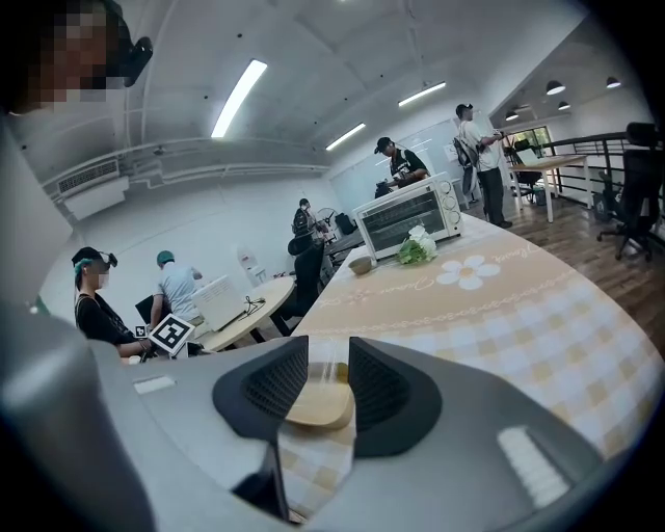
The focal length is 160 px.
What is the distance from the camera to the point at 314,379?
264 mm

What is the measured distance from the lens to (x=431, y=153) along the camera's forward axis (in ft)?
10.667

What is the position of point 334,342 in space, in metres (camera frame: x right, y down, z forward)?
(0.010, 0.207, 0.372)

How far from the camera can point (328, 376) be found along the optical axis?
25.6 cm

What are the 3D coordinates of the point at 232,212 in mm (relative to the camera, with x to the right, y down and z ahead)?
(-1946, -963, 2772)

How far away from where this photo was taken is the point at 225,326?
0.812 meters

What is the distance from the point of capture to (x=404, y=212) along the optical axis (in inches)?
23.32

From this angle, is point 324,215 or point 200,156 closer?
point 200,156

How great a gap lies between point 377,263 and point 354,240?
96.7 centimetres

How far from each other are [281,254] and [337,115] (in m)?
4.028

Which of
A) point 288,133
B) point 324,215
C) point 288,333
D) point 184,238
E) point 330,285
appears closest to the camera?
point 330,285

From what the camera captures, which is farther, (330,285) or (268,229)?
(268,229)

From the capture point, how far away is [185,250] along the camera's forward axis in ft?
6.757

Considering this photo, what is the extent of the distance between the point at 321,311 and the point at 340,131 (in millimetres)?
5326

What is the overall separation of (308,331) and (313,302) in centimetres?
96.2

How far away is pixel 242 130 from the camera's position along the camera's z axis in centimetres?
250.8

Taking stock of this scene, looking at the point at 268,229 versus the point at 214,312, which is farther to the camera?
the point at 268,229

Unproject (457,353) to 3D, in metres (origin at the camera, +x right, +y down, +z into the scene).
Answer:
(0.213, 0.156, 0.197)

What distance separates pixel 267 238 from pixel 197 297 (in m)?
2.669

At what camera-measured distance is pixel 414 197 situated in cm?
55.0

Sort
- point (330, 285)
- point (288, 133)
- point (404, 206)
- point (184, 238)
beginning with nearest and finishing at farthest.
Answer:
point (404, 206) < point (330, 285) < point (184, 238) < point (288, 133)

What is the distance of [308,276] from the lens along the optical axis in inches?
52.81

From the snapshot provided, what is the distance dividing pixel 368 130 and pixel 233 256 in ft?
16.064
